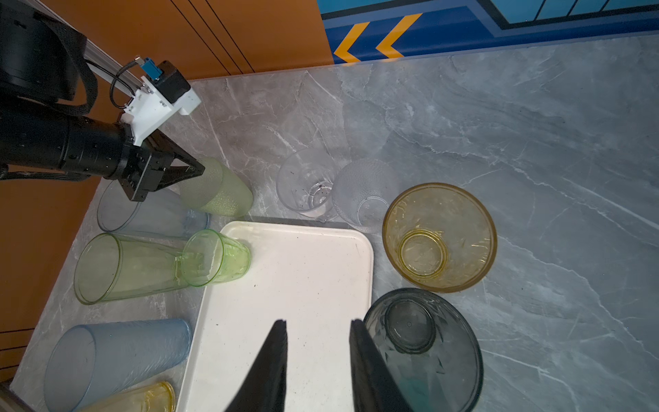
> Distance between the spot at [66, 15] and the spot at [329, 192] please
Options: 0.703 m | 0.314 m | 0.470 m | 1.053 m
0.703 m
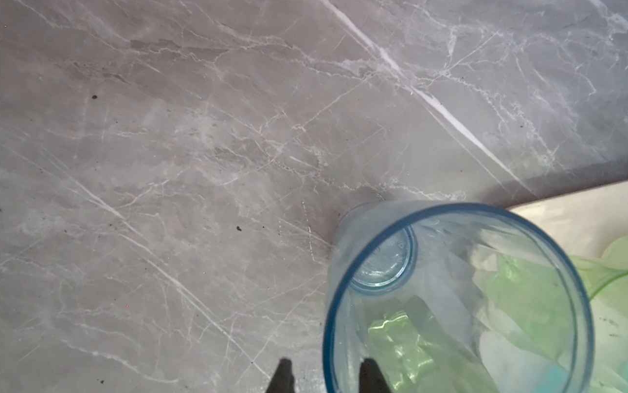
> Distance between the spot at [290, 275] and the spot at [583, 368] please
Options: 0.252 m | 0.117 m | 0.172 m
0.172 m
